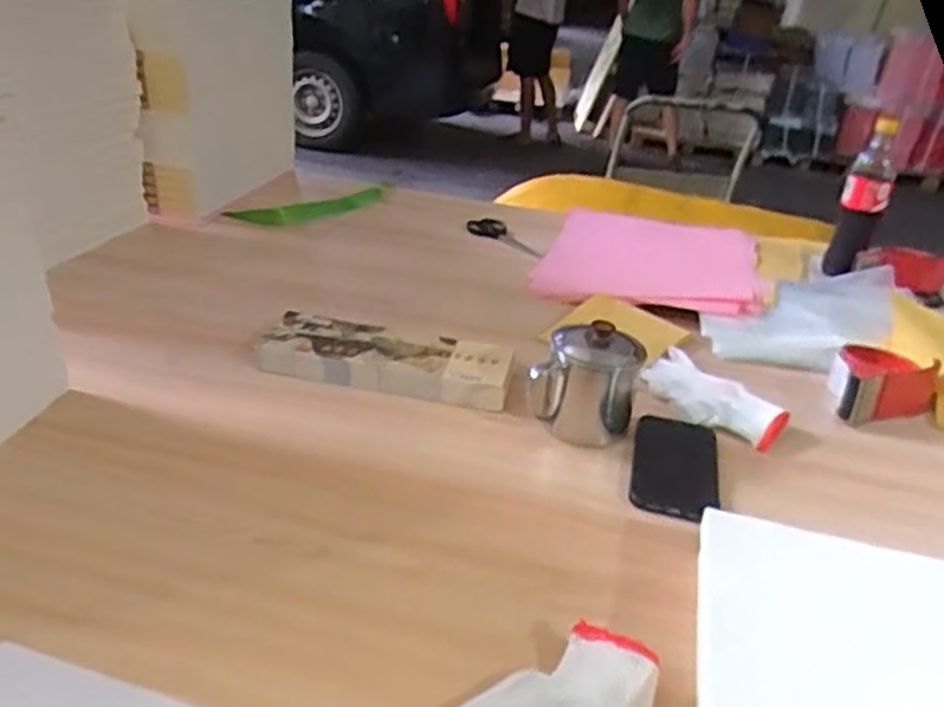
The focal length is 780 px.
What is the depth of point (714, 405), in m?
0.829
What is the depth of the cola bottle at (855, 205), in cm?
115.8
